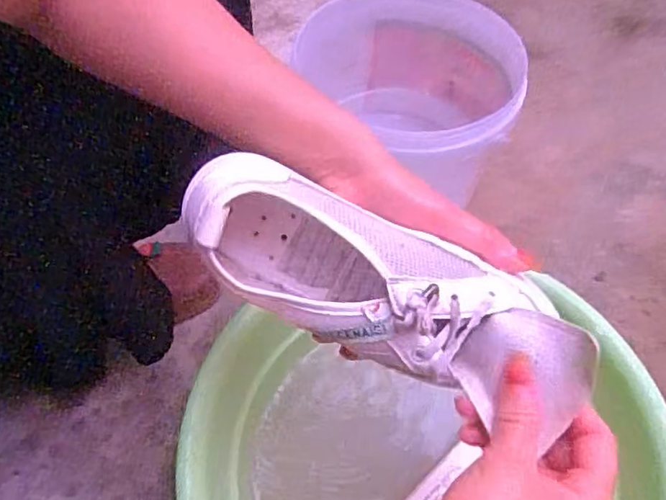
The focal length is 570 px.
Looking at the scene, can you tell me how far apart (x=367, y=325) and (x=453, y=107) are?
491mm

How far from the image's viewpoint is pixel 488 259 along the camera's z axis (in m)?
0.32

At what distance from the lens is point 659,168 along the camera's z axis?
0.80 metres

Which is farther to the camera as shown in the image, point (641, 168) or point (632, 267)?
point (641, 168)

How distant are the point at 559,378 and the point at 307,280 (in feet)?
0.47

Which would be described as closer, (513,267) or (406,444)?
(513,267)

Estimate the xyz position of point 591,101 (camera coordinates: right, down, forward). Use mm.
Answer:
(405, -232, 893)

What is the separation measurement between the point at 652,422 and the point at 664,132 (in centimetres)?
55.9

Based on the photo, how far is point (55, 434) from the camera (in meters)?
0.56

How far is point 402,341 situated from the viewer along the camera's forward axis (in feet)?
0.99

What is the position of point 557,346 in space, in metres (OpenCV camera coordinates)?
(0.111, 0.048, 0.282)

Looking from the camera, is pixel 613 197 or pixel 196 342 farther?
pixel 613 197

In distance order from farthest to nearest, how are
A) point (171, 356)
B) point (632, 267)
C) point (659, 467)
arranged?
point (632, 267) > point (171, 356) > point (659, 467)

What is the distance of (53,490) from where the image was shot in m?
0.54

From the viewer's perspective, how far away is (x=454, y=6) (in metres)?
0.64

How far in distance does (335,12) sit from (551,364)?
0.53m

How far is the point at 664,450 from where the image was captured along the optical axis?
43.1 cm

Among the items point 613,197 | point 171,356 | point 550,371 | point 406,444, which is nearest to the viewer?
point 550,371

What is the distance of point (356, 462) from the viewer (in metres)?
0.54

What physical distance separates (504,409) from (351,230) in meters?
0.12

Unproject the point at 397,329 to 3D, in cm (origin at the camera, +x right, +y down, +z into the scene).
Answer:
(3.4, 4.1, 29.7)

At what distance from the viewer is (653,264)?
69.3cm

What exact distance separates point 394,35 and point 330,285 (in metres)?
0.46
